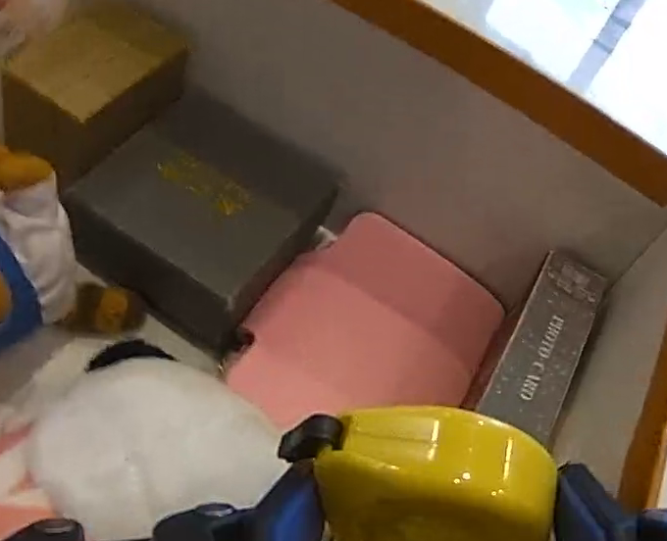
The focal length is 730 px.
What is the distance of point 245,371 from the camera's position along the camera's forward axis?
233 millimetres

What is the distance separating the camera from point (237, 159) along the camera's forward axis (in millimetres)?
269

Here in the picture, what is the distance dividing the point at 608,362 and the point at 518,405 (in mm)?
30

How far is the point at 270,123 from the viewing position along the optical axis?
276 millimetres

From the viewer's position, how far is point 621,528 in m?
0.092

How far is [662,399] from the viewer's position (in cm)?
15.8

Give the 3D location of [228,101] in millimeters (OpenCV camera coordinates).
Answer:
(-42, -65, 278)

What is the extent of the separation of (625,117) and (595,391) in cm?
28.6

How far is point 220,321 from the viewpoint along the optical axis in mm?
241

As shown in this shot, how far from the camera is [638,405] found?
0.170m

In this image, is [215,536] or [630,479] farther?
[630,479]

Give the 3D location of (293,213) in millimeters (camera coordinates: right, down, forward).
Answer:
(-14, -21, 262)

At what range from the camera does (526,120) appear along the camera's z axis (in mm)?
223

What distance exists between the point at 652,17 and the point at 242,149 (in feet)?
1.392

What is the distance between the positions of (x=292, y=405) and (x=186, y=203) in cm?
7.9

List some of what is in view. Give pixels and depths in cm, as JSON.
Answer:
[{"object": "dark grey box", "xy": [204, 213], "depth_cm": 25.1}, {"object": "yellow tape measure", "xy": [441, 494], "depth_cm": 11.3}, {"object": "tan box", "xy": [93, 76], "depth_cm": 24.5}, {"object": "pink case", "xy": [372, 332], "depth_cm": 25.5}]

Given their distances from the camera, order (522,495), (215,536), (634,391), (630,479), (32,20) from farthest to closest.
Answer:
(32,20) > (634,391) > (630,479) > (522,495) > (215,536)
